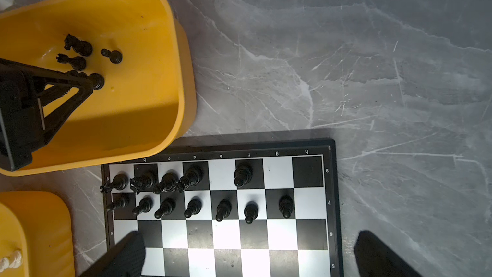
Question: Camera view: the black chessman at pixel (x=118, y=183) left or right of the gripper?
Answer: left

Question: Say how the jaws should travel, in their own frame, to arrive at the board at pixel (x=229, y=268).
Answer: left by 21 millimetres, down by 170 millimetres and forward by 89 millimetres

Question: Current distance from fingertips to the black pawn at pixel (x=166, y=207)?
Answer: 189 millimetres

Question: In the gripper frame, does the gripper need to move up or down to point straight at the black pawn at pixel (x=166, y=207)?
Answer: down

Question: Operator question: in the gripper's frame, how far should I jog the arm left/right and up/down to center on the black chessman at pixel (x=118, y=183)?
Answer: left by 150 millimetres and down by 94 millimetres

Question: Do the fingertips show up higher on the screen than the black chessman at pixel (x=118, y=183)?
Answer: no

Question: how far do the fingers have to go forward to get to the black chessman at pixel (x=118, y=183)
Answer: 137 millimetres

